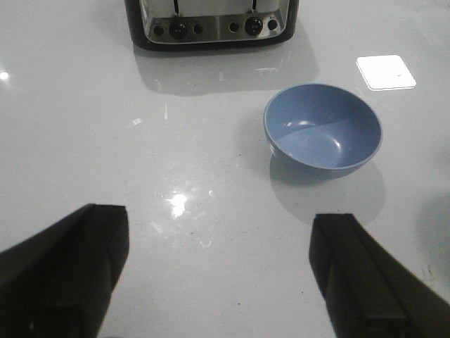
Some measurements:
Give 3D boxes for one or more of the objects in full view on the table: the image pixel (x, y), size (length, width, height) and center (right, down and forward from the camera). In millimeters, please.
blue bowl: [316, 130], [133, 131, 57], [113, -38, 423] mm

